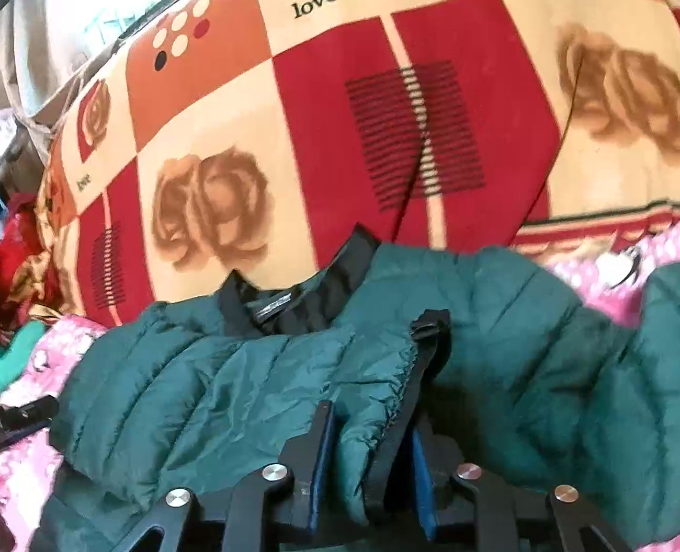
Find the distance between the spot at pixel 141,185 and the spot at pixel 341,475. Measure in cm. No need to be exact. 48 centimeters
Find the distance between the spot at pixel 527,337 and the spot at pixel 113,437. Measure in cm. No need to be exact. 27 centimeters
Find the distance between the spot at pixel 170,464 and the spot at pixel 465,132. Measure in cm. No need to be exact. 33 centimeters
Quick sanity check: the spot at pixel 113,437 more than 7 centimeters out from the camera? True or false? true
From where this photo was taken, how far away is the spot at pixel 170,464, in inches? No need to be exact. 5 inches
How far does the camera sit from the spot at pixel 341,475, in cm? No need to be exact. 8 centimeters
